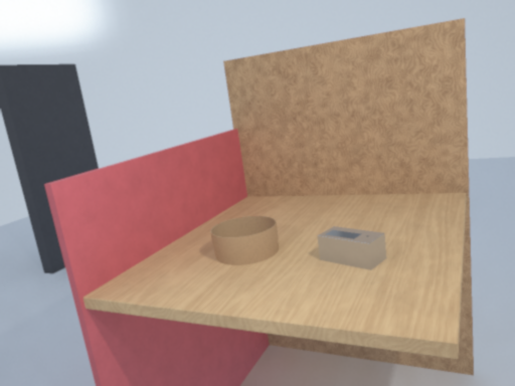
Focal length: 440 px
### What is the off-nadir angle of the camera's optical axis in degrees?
77 deg

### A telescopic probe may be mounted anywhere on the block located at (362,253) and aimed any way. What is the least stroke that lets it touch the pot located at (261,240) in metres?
0.123 metres

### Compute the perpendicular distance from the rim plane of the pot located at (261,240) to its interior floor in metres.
0.070 metres

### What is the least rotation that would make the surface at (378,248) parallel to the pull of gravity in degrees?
0 deg

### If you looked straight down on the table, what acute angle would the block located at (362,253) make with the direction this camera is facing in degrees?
45 deg

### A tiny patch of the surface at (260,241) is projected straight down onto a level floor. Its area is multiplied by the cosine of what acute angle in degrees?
88 deg

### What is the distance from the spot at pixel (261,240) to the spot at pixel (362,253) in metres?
0.250 metres

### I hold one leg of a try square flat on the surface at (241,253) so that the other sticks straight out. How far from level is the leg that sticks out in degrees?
3 deg

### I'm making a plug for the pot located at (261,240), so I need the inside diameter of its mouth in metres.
0.168 metres

